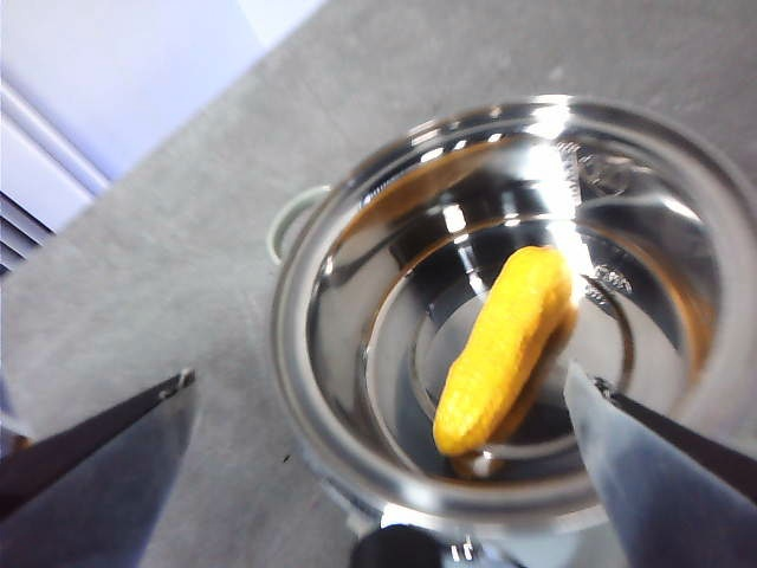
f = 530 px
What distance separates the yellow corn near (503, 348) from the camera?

It's 28.0 cm away.

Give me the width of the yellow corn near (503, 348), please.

That'd be about 4.0 cm.

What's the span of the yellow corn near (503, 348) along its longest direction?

Approximately 12.7 cm.

